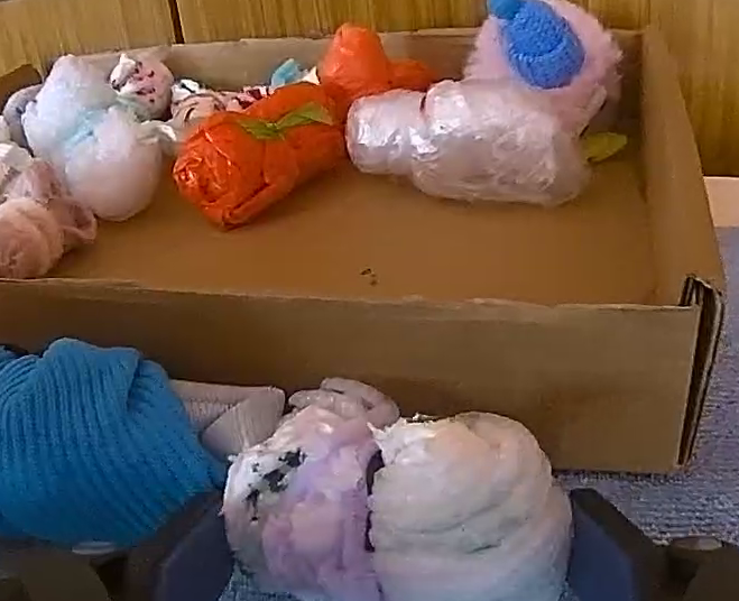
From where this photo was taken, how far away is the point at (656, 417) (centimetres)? 15.1 cm from the camera.
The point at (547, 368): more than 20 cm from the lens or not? Nope.
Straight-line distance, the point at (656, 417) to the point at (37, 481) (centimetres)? About 11.6 cm.
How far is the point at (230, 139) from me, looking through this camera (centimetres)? 25.9 cm from the camera.
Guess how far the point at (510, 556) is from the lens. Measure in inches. Roughly 4.1 in.
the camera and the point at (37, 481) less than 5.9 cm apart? Nope.
